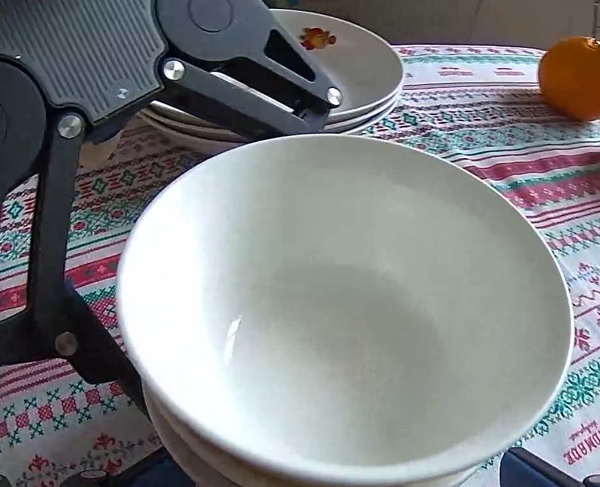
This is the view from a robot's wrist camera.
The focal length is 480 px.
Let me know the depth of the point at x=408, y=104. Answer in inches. 14.1 inches
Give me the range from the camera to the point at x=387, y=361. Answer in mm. 137 millimetres
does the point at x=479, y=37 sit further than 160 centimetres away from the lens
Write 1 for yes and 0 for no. 0
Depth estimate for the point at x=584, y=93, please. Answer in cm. 35.7 centimetres
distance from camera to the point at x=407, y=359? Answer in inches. 5.4 inches
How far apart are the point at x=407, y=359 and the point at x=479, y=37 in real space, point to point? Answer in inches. 52.4 inches
